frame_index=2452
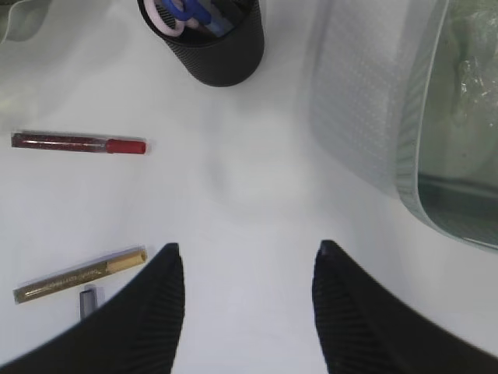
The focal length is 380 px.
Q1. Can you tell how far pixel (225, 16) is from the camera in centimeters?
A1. 27.4 cm

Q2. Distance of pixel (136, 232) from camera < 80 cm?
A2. Yes

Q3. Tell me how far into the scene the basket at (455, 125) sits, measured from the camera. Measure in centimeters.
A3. 32.5 cm

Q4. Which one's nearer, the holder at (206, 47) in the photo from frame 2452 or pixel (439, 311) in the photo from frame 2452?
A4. The holder at (206, 47) in the photo from frame 2452

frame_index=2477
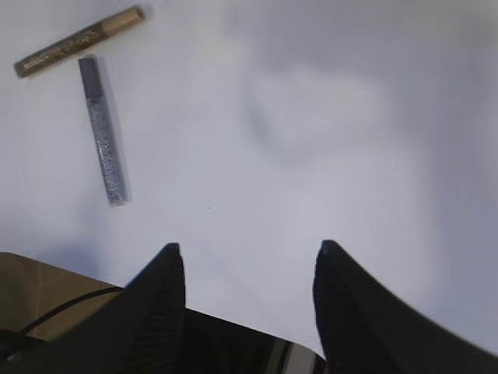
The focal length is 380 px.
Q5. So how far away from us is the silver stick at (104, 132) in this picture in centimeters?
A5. 33.7 cm

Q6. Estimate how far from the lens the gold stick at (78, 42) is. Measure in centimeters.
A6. 32.4 cm

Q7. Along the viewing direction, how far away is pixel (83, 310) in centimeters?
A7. 128.3 cm

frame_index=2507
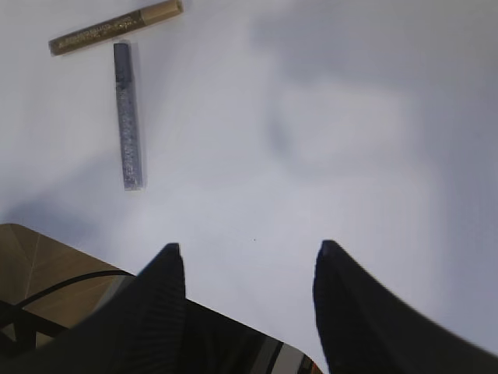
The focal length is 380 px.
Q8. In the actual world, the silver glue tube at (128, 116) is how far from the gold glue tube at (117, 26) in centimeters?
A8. 7.7 cm

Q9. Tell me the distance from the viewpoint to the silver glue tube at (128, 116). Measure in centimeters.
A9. 34.4 cm

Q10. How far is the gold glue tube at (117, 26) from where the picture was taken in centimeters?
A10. 33.3 cm

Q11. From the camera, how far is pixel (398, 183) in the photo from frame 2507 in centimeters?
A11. 30.7 cm

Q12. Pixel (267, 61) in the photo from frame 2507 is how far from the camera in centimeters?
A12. 31.7 cm

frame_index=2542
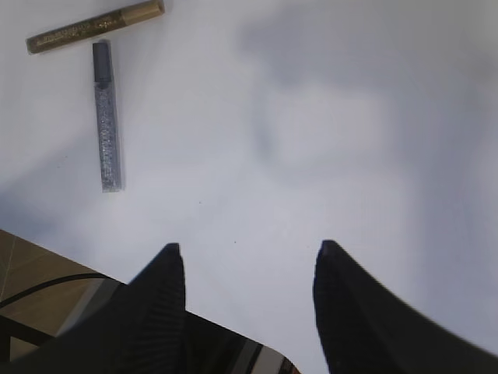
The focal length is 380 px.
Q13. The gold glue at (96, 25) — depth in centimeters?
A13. 32.9 cm

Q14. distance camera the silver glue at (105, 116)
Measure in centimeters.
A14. 33.9 cm

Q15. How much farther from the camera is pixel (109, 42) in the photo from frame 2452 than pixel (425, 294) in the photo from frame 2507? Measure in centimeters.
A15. 5.7 cm

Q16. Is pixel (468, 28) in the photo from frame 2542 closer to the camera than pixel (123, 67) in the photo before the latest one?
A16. Yes

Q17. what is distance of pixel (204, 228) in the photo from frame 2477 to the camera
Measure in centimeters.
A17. 34.4 cm

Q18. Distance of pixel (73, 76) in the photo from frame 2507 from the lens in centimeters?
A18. 36.1 cm

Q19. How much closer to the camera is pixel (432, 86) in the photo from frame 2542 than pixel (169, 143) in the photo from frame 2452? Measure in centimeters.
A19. 6.7 cm

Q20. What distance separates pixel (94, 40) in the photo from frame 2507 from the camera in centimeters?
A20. 34.1 cm

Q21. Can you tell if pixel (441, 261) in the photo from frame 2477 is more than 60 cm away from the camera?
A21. No

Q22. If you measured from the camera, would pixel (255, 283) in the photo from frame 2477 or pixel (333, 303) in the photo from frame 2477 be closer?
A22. Pixel (333, 303) in the photo from frame 2477

